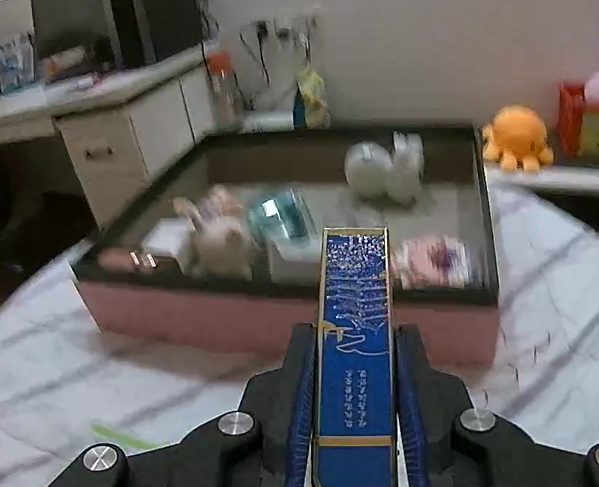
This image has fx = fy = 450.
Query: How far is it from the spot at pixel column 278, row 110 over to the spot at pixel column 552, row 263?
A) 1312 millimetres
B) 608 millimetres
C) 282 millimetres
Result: A
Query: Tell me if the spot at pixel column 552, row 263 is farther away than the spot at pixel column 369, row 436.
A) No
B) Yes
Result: B
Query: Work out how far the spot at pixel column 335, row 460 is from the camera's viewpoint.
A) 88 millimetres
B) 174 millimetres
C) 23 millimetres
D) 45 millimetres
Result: A
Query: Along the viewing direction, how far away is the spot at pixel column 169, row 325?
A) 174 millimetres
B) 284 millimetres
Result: B
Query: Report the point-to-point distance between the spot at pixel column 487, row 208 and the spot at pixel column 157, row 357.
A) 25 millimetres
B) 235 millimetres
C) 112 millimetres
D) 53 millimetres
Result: B
